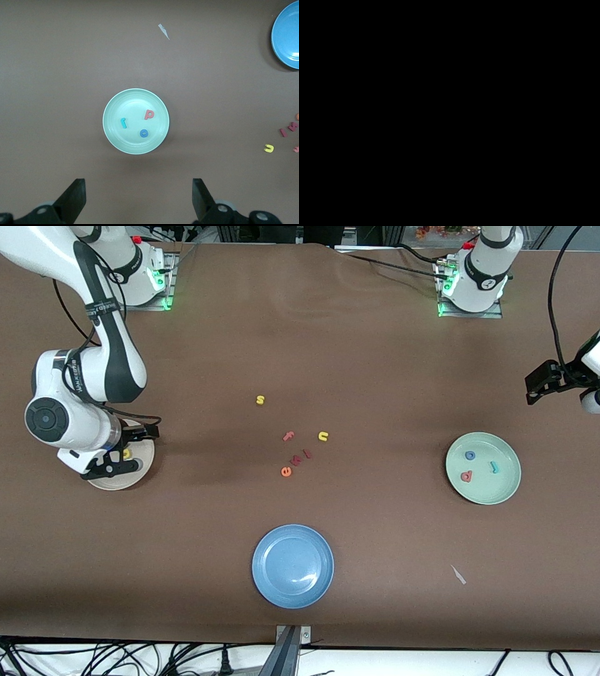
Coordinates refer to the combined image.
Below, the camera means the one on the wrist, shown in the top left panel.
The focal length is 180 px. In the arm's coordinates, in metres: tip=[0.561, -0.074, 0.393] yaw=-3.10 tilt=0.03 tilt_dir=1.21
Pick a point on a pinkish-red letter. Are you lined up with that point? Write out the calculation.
Pinkish-red letter: pixel (149, 114)
Going straight down, the gripper lands at: (148, 119)
Gap right in the image: about 0.002 m
Gap up in the image: about 0.016 m
Image right, in the arm's axes = (cos(yaw), sin(yaw)) = (cos(-3.10), sin(-3.10)) = (-0.999, -0.042)
Image up, in the arm's axes = (-sin(yaw), cos(yaw)) = (0.042, -0.999)
Move = gap right * image right + gap up * image up = 0.002 * (-0.999, -0.042) + 0.016 * (0.042, -0.999) = (-0.001, -0.016) m
Target = tip + move = (0.561, -0.074) + (-0.001, -0.016) = (0.560, -0.090) m
Distance to move = sqrt((-0.001)^2 + (-0.016)^2) = 0.016 m
Lined up (within 0.02 m)? 0.016 < 0.02, so yes
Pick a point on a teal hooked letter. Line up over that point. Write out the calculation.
Teal hooked letter: pixel (123, 122)
Going straight down, the gripper lands at: (148, 119)
Gap right in the image: about -0.076 m
Gap up in the image: about -0.008 m
Image right, in the arm's axes = (cos(yaw), sin(yaw)) = (cos(-3.10), sin(-3.10)) = (-0.999, -0.042)
Image up, in the arm's axes = (-sin(yaw), cos(yaw)) = (0.042, -0.999)
Move = gap right * image right + gap up * image up = -0.076 * (-0.999, -0.042) + (-0.008) * (0.042, -0.999) = (0.076, 0.011) m
Target = tip + move = (0.561, -0.074) + (0.076, 0.011) = (0.637, -0.063) m
Distance to move = sqrt(0.076^2 + 0.011^2) = 0.077 m
Lined up before moving (within 0.02 m)? 0.077 >= 0.02, so no
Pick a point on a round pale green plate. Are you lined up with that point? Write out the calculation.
Round pale green plate: pixel (110, 135)
Going straight down, the gripper lands at: (148, 119)
Gap right in the image: about -0.117 m
Gap up in the image: about -0.043 m
Image right, in the arm's axes = (cos(yaw), sin(yaw)) = (cos(-3.10), sin(-3.10)) = (-0.999, -0.042)
Image up, in the arm's axes = (-sin(yaw), cos(yaw)) = (0.042, -0.999)
Move = gap right * image right + gap up * image up = -0.117 * (-0.999, -0.042) + (-0.043) * (0.042, -0.999) = (0.115, 0.048) m
Target = tip + move = (0.561, -0.074) + (0.115, 0.048) = (0.676, -0.026) m
Distance to move = sqrt(0.115^2 + 0.048^2) = 0.125 m
Lined up (within 0.02 m)? 0.125 >= 0.02, so no
